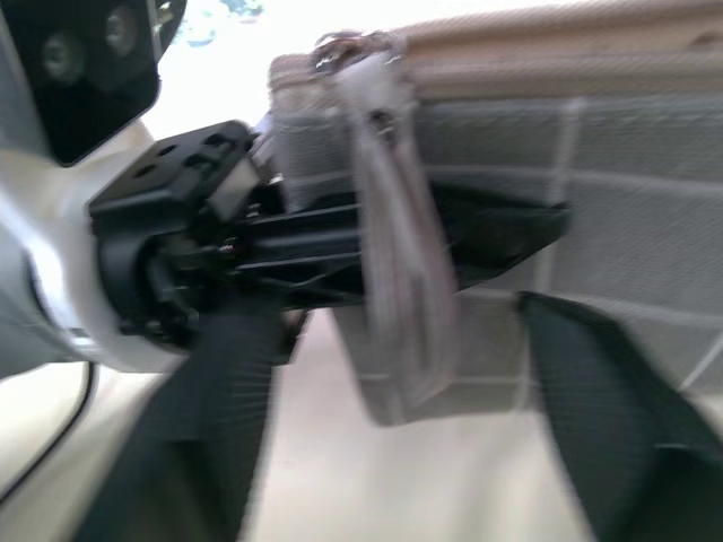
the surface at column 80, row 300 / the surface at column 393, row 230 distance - 7.5 cm.
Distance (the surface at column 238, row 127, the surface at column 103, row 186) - 3.9 cm.
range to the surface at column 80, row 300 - 10.4 cm.
